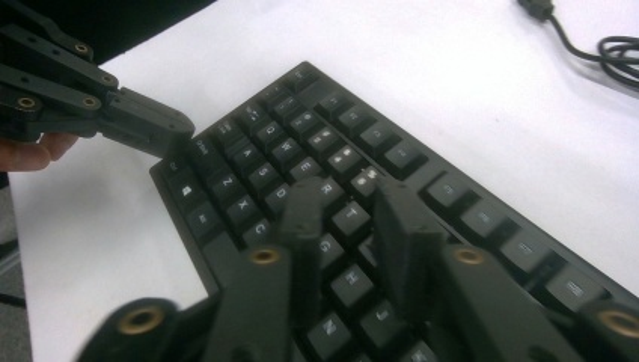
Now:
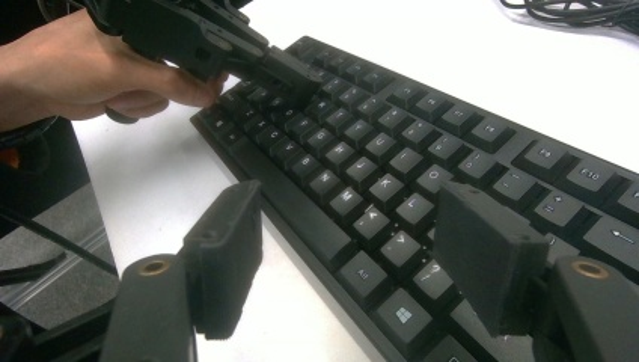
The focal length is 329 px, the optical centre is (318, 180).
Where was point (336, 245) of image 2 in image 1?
out of view
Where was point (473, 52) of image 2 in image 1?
[528, 116]
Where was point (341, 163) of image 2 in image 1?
[353, 305]
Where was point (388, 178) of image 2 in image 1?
[423, 353]
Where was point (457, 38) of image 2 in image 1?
[504, 90]
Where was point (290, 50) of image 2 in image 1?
[285, 82]
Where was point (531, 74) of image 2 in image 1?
[609, 167]
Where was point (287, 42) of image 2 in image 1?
[281, 59]
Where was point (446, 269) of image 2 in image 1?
on the gripper
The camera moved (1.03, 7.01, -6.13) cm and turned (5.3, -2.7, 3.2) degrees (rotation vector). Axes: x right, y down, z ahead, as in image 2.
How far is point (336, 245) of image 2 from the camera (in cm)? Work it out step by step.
Same point in image 1: out of view, so can't triangulate
Depth ≈ 15.6 cm
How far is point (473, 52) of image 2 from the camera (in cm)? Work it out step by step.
Same point in image 1: (528, 116)
Lens distortion: small
With the camera's turn undone = (528, 116) rotated by (-5.3, 2.7, -3.2) degrees = (544, 133)
Disparity in y = 133 - 52 = 81 px
Pixels from centre = 133 - 180 = -47 px
Depth = (focal length · move down - pixels from centre · move ahead) / disparity = (329 · 7.01 - (-47) · (-6.13)) / 81 = (2306.29 - 288.11) / 81 = 2018.18 / 81 = 24.9 cm
